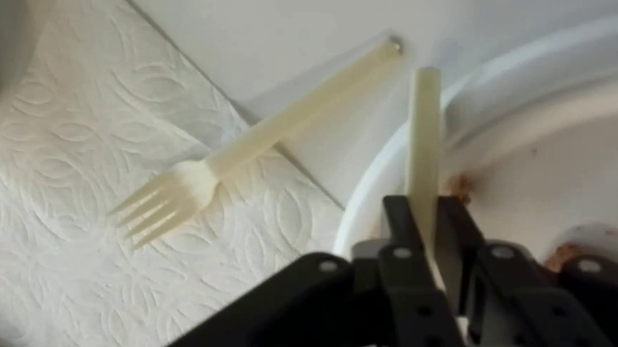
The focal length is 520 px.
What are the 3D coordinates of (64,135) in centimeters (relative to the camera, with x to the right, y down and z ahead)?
(-11.8, -1.9, 25.7)

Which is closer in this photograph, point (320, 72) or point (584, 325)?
point (584, 325)

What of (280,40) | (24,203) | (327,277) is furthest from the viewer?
(24,203)

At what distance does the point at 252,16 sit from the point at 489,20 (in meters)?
0.086

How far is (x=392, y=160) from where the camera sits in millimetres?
188

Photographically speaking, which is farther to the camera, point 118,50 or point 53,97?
point 53,97

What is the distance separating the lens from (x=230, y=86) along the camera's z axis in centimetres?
21.4

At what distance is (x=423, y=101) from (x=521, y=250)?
0.059 metres

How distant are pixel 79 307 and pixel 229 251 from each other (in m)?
0.115

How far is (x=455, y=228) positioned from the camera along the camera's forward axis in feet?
0.470

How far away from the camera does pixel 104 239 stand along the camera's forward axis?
0.890 ft

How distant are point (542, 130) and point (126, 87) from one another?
0.556ft

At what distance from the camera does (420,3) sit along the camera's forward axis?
0.174 meters

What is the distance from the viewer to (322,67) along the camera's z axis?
7.66 inches

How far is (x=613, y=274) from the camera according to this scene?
114 millimetres

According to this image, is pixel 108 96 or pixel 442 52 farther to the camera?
pixel 108 96

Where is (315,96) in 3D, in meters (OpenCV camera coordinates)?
(0.003, -0.029, 0.197)

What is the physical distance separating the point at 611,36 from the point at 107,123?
0.671 ft

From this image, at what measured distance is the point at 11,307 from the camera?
0.322 meters

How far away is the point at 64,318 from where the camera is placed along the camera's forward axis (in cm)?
30.6

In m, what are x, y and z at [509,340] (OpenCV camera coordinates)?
(0.040, 0.033, 0.102)

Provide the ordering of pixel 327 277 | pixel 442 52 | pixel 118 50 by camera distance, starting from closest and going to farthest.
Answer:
pixel 327 277, pixel 442 52, pixel 118 50

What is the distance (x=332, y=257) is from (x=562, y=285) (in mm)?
53
